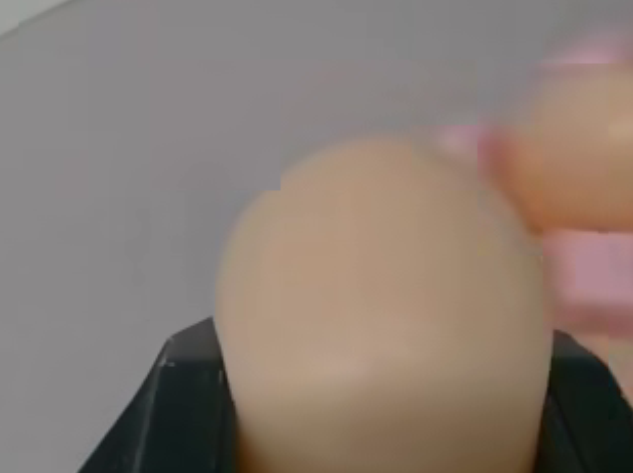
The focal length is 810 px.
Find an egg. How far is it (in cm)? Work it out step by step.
Position in the image: (388, 338)
Endpoints: (228, 379), (552, 333)
Span in pixels = √((552 - 228)² + (379 - 333)²) = 327 px
Actual span ≈ 3.0 cm
Depth = focal length · actual span / span in pixels = 810 · 3.0 / 327 = 7.4 cm
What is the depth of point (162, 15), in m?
0.250
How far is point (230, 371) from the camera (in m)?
0.075
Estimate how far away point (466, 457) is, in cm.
7.0
